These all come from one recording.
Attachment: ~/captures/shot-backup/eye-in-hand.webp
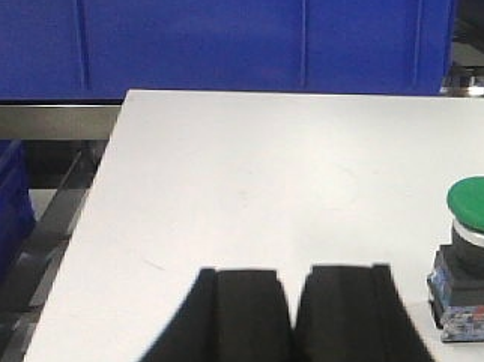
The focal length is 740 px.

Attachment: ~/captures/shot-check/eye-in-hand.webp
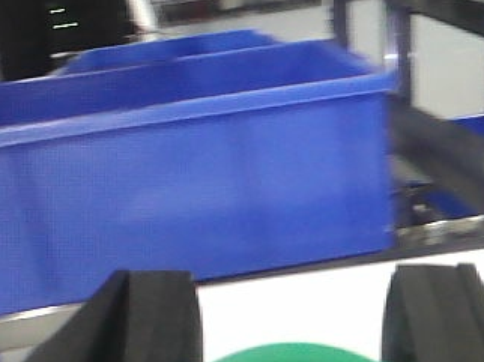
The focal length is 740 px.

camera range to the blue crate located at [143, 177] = 0.64 m
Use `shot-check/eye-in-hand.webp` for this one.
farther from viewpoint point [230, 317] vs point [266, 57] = point [266, 57]
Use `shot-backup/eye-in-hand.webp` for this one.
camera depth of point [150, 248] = 0.40 m
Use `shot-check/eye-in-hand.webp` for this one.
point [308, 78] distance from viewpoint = 0.93 m
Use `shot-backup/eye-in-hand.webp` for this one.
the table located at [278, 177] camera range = 0.46 m
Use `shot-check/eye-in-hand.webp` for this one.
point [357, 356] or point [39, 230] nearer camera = point [357, 356]
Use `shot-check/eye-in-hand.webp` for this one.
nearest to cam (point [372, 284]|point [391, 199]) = point [372, 284]
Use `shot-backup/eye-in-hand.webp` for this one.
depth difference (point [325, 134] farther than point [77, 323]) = 0.14 m
